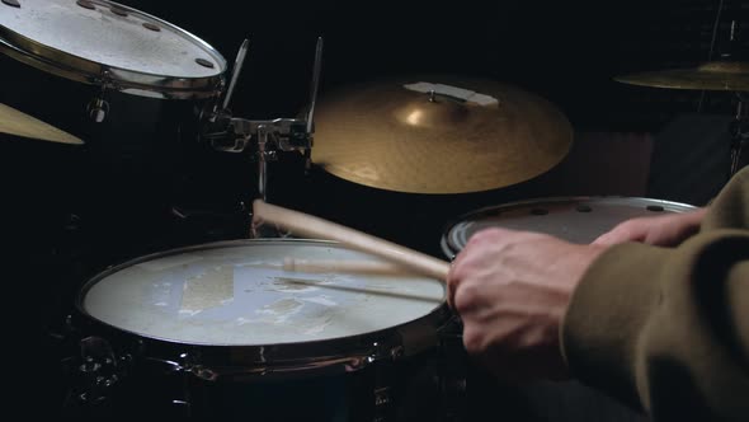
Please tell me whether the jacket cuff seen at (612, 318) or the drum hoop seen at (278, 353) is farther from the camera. the drum hoop
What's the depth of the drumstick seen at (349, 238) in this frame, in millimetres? 1028 mm
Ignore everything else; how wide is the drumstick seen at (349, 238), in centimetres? 1.4 cm
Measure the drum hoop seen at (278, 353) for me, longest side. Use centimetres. 33.1 cm
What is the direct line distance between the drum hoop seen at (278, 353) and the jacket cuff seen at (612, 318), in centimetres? 32.9 cm
